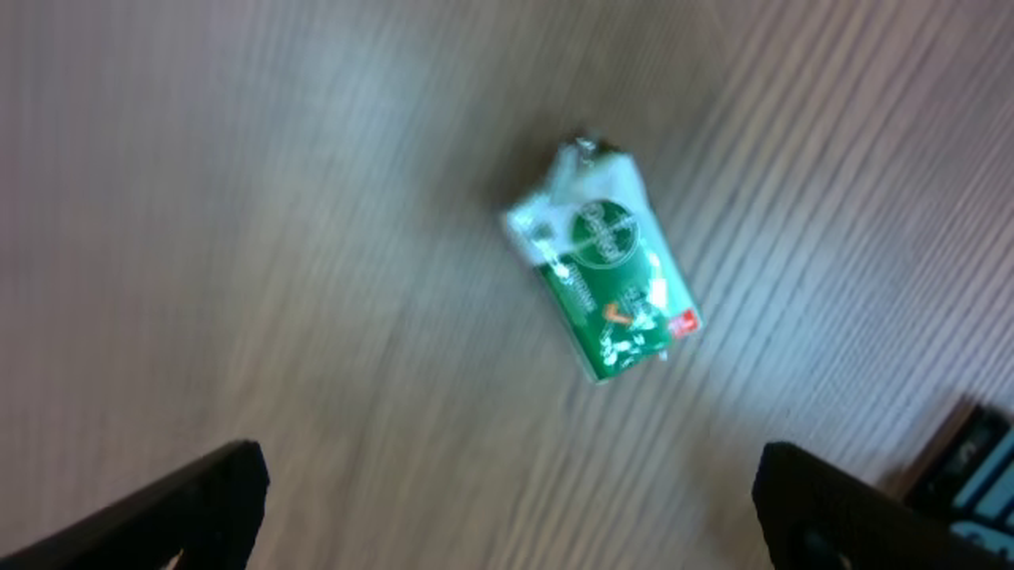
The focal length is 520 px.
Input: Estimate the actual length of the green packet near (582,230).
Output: 9.5 cm
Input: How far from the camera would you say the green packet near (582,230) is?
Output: 20.6 cm
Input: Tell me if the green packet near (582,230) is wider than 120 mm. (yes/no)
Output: no
